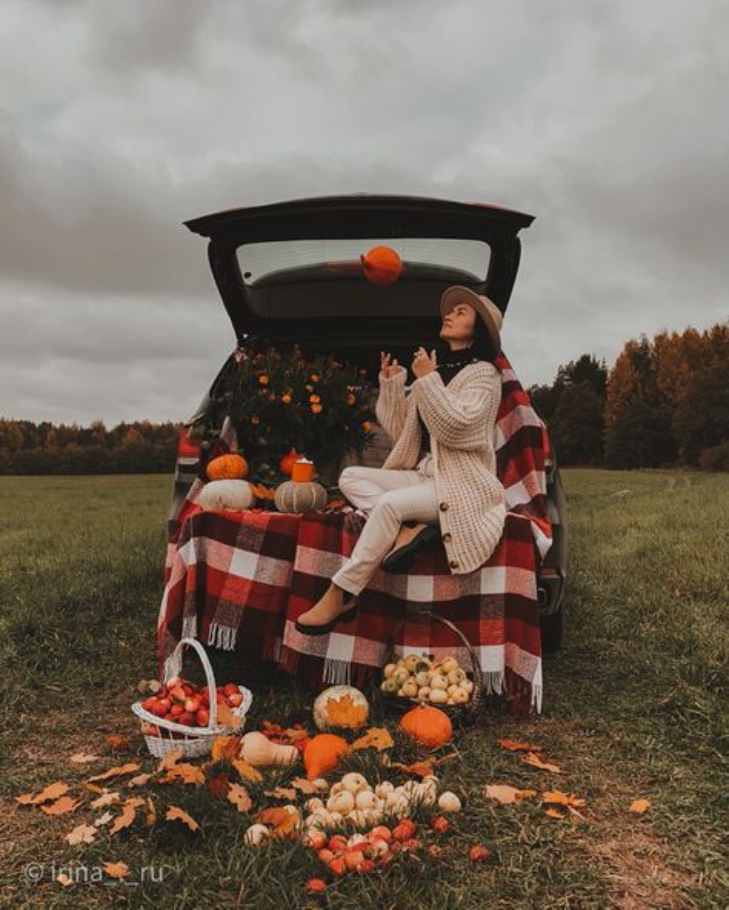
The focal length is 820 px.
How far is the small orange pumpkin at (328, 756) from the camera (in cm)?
287.1
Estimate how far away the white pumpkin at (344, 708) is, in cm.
331.8
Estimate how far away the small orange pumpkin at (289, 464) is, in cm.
487.1
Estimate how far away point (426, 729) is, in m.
3.13
